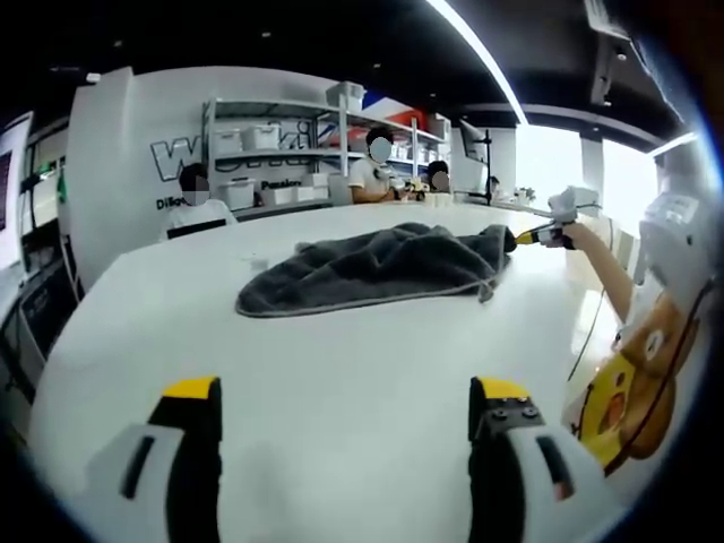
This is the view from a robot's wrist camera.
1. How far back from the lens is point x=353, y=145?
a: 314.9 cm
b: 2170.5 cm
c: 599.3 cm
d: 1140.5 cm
a
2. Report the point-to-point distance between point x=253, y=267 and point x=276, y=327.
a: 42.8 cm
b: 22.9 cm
b
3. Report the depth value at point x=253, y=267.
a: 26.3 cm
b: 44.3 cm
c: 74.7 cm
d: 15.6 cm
b
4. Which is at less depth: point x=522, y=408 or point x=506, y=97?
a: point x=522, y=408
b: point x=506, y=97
a
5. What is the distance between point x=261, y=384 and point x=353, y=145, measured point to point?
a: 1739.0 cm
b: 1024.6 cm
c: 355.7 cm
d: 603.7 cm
c
